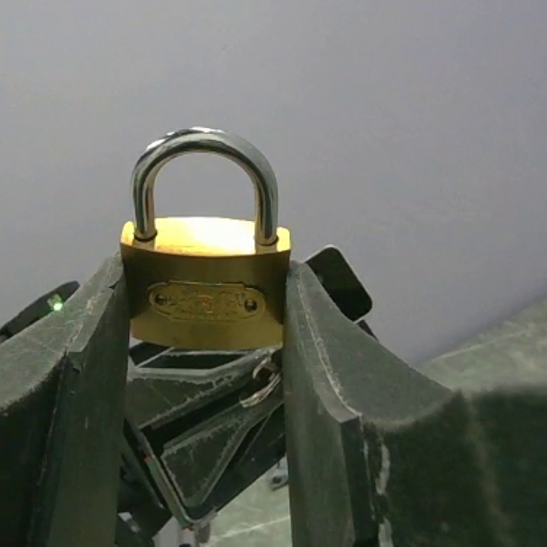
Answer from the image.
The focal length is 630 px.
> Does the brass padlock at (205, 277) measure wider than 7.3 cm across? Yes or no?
No
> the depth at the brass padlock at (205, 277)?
The camera is 13 cm from the brass padlock at (205, 277).
